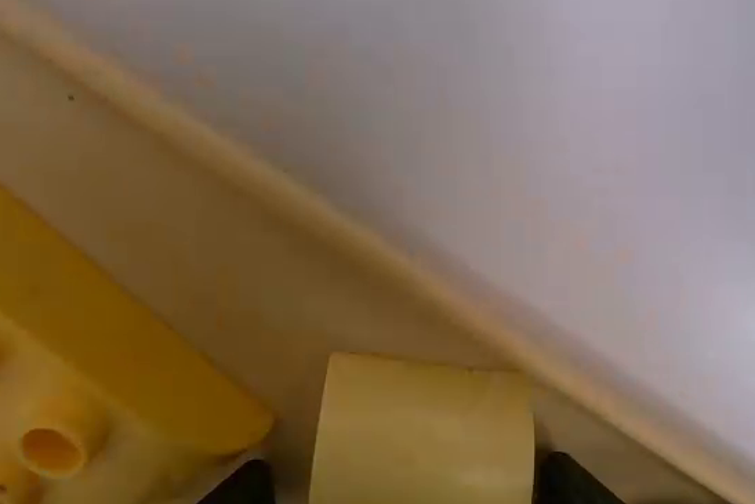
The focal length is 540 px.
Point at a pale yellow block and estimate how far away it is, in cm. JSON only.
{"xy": [423, 443], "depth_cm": 7.4}
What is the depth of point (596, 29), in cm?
7.1
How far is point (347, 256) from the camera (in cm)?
8.1
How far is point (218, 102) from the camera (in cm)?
7.5
